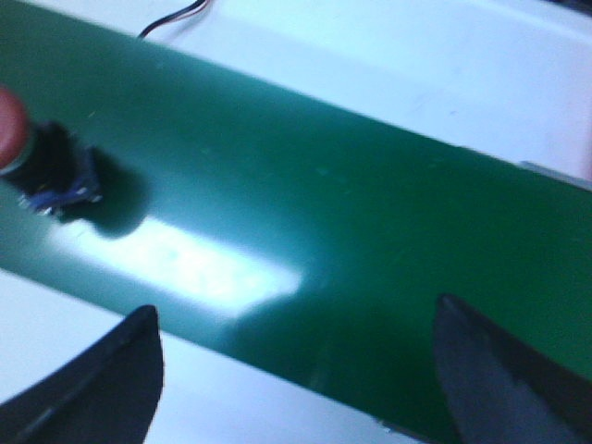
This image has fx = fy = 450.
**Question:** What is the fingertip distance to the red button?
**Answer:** 5.6 inches.

